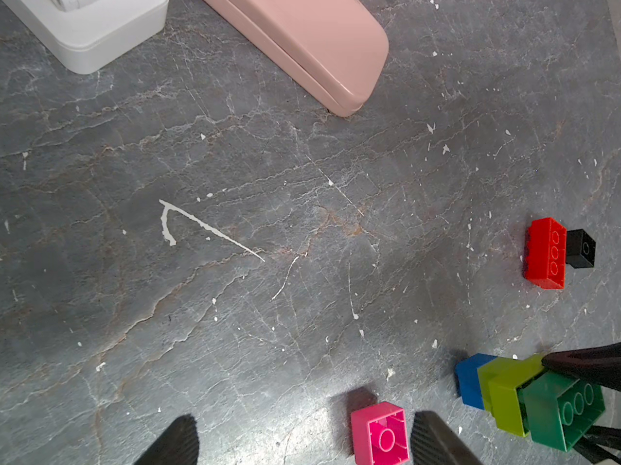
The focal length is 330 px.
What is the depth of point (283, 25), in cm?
20.2
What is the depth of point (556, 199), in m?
0.392
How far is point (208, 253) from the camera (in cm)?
19.2
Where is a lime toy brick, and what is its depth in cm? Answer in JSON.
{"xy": [512, 394], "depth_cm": 22.2}
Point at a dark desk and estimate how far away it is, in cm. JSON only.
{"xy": [142, 275], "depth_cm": 17.5}
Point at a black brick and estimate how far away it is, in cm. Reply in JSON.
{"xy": [582, 249], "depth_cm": 36.1}
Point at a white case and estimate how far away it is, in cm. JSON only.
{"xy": [94, 18], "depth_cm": 15.5}
